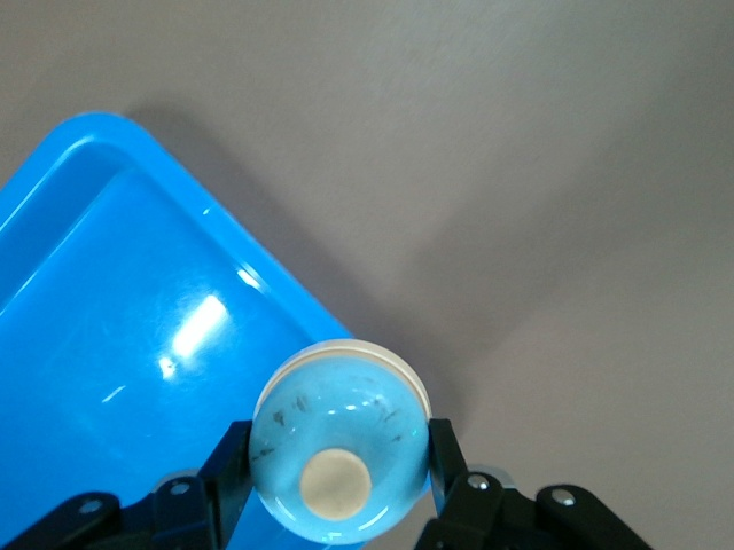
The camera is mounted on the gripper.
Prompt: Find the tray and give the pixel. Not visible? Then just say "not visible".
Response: (x=116, y=298)

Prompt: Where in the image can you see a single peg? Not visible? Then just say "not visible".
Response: not visible

